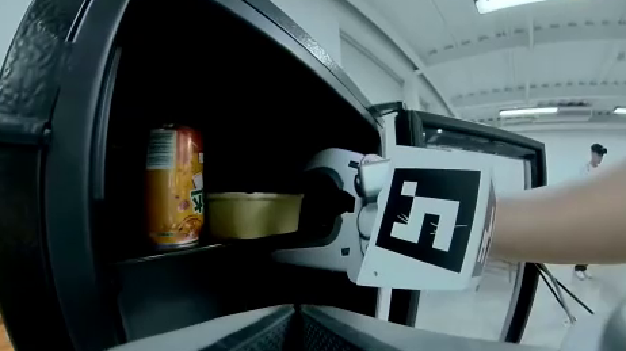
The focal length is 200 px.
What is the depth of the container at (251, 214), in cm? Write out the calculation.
Physical size: about 4.6 cm
Edges: (254, 193), (254, 239)
Apparent size = 239 - 193 = 46 px
Depth = focal length * physical size / apparent size = 200 * 4.6 / 46 = 20.0 cm
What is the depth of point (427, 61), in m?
2.20
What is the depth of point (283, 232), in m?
0.23
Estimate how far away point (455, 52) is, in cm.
187.9
